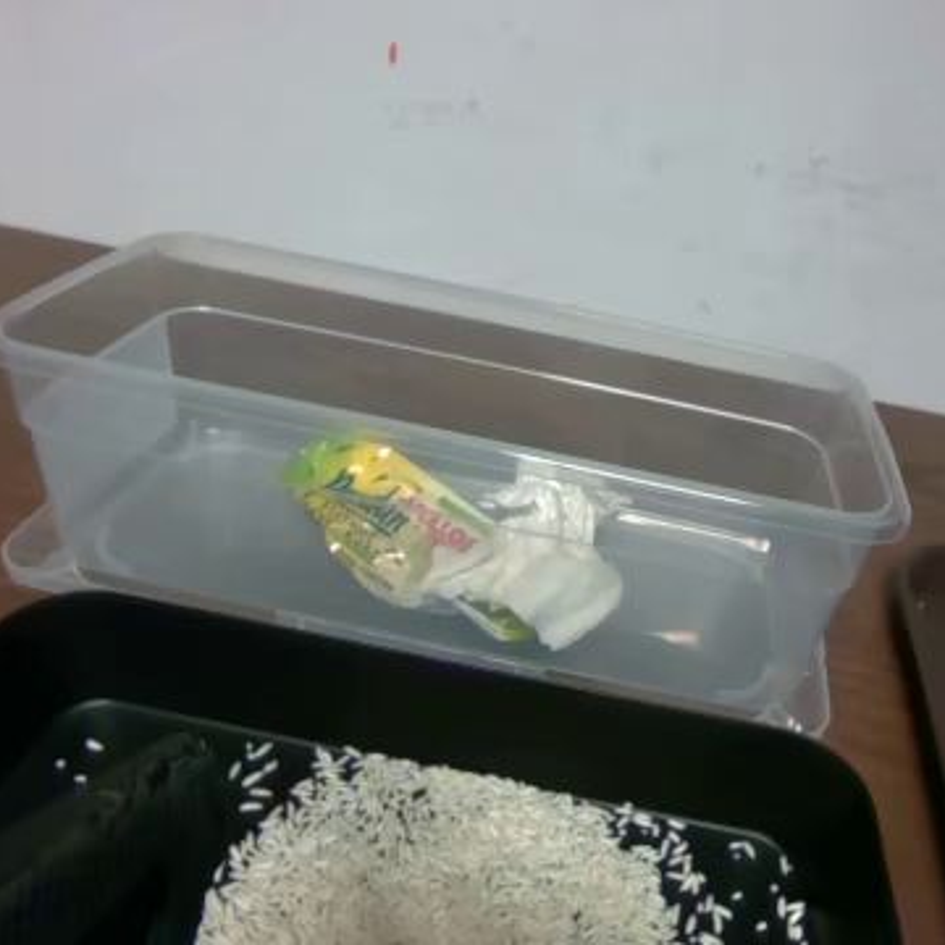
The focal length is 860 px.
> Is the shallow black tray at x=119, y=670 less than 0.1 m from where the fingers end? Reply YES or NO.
NO.
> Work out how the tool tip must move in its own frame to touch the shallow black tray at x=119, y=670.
0.154 m left, 0.111 m down and 0.154 m forward.
